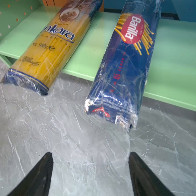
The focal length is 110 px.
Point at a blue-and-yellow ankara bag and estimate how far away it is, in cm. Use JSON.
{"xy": [48, 56], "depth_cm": 17.5}
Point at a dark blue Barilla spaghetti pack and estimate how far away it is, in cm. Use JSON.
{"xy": [124, 71], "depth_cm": 12.7}
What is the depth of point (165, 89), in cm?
16.3
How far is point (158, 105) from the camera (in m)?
0.285
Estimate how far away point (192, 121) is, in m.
0.259
